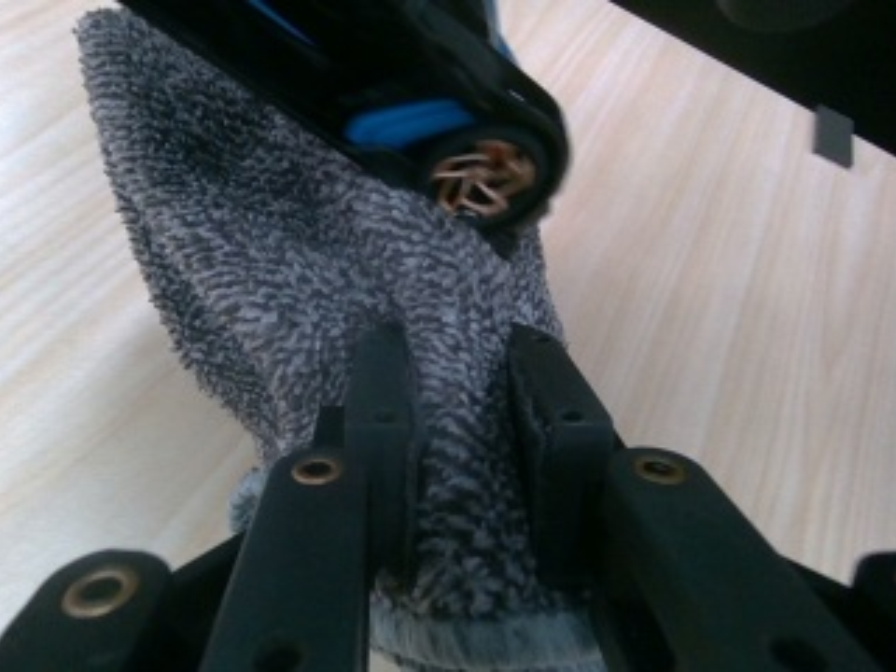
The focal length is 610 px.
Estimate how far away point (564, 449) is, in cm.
7.2
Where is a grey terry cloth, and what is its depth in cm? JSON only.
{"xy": [292, 256], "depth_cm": 10.4}
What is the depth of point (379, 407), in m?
0.077
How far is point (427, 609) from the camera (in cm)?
7.8
